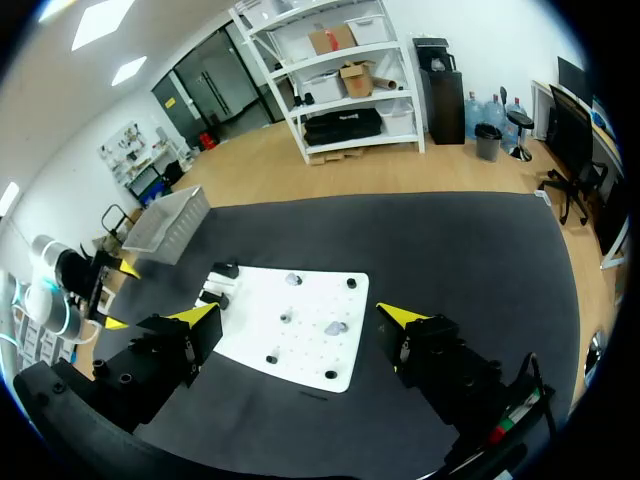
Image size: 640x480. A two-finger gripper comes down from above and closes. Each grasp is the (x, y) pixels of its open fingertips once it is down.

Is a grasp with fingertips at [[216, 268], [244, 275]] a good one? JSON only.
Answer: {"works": true}

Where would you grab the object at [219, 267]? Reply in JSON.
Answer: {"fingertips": [[225, 290], [242, 256]]}

